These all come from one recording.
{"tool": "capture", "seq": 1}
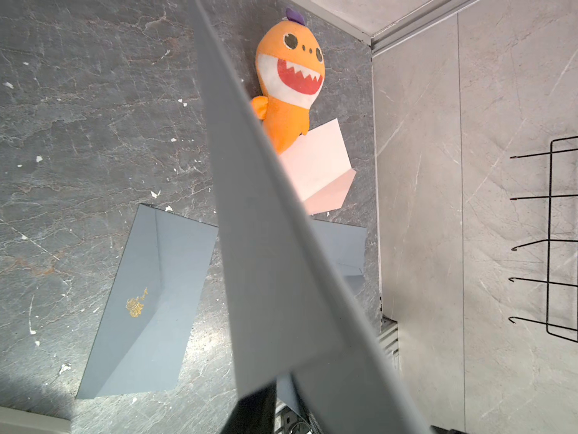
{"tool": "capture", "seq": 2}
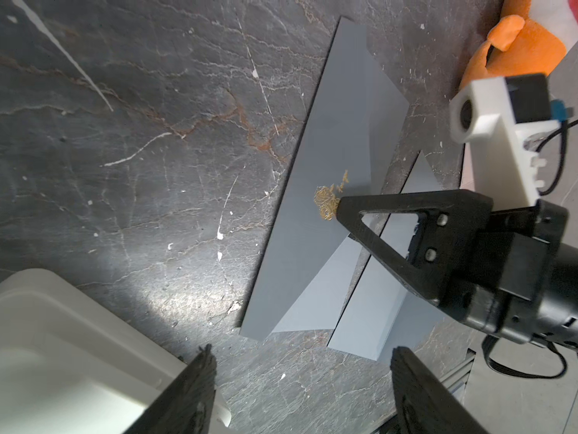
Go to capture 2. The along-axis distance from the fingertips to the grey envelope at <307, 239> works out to 12 cm.
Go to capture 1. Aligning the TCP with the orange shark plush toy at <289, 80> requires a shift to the left.
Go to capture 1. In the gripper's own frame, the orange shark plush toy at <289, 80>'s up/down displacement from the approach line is 9 cm up.
